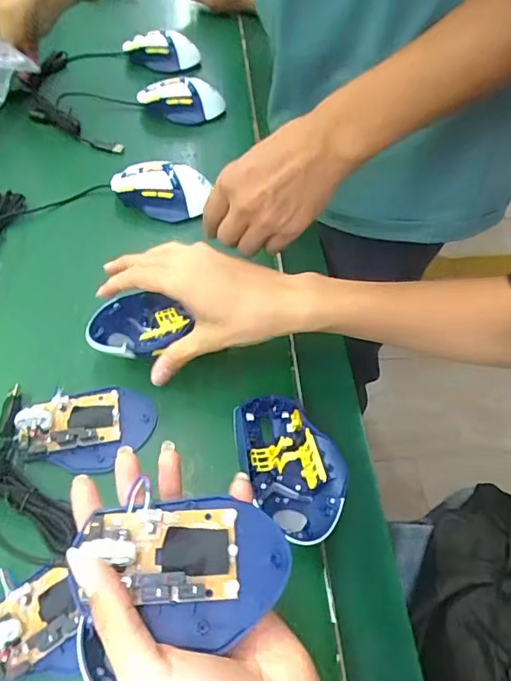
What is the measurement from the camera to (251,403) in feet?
1.30

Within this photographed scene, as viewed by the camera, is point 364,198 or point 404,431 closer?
point 364,198

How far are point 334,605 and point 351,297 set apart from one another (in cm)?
22.2

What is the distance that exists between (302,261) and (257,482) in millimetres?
286

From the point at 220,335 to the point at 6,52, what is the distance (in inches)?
18.59

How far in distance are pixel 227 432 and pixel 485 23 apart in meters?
0.35

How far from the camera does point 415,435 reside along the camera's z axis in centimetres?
125.0

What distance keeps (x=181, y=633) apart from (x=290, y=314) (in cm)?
21.1

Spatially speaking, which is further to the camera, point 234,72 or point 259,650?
point 234,72

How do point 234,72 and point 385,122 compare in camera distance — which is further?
point 234,72

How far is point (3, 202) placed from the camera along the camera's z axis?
0.54m

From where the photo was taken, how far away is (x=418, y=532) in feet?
1.36

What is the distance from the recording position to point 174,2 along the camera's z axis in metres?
0.90

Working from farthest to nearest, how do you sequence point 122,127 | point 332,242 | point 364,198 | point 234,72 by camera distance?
1. point 234,72
2. point 122,127
3. point 332,242
4. point 364,198

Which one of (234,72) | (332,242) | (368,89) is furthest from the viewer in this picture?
(234,72)

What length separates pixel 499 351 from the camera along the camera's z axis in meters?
0.39

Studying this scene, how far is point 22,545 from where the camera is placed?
35.0 cm

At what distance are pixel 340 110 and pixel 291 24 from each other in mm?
232

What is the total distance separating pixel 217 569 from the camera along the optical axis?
252 millimetres

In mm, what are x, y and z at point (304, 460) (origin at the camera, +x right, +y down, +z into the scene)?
(39, 95, 385)

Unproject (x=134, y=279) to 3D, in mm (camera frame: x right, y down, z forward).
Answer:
(-93, -47, 372)

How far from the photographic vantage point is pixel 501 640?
0.33 meters

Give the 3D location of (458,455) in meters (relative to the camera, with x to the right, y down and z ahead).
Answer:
(0.522, 0.295, 1.246)
